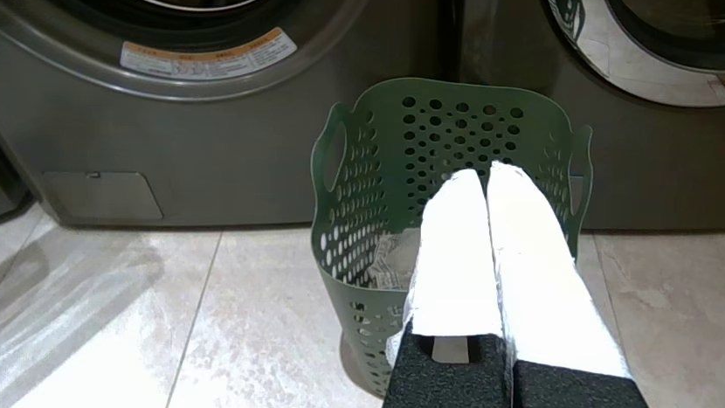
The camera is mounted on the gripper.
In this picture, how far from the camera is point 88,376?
I'd say 0.903 m.
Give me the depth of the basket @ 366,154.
Roughly 0.842 m from the viewpoint.
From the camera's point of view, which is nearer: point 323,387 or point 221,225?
Point 323,387 is closer to the camera.
